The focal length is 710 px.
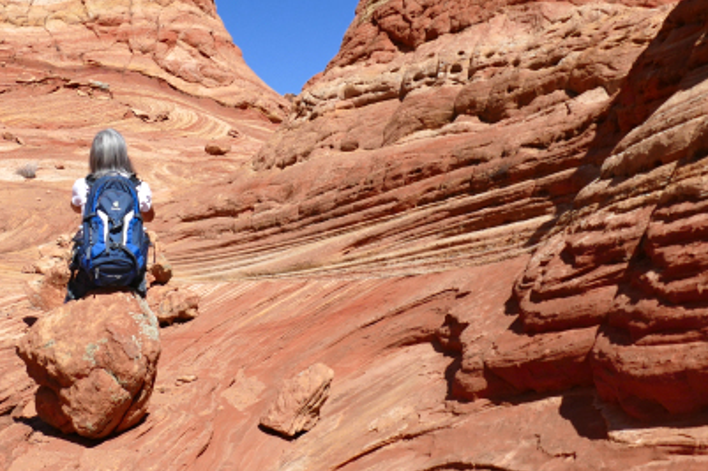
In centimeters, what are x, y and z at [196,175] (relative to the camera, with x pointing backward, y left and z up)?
(-2132, 484, 185)

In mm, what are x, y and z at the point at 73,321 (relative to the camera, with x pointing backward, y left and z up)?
(-5477, 2266, -700)

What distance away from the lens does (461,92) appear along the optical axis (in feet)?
33.9

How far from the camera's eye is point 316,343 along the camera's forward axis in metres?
7.33

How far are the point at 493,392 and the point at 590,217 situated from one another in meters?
1.53

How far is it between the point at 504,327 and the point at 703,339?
1.72m

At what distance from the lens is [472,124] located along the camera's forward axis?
995 cm

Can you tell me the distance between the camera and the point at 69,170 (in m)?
19.8

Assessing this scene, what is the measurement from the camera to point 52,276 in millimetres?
8735

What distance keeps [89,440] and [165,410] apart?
0.79 meters

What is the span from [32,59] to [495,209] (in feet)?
86.5

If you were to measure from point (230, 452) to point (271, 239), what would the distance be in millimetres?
5118

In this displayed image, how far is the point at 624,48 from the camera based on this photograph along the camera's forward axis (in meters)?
8.86

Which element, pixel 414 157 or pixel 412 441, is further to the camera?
pixel 414 157

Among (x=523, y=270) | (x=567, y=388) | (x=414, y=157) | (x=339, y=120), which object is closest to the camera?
(x=567, y=388)

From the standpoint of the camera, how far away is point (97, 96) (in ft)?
86.3

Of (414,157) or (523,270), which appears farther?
(414,157)

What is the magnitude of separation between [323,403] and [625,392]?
8.61 feet

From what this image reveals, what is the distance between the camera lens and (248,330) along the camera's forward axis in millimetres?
7862

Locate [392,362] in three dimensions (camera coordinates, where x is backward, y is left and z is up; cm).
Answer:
(-677, -33, -118)

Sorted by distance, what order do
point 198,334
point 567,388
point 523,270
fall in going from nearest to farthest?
1. point 567,388
2. point 523,270
3. point 198,334

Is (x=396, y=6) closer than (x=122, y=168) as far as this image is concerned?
No

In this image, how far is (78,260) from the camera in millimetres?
5994
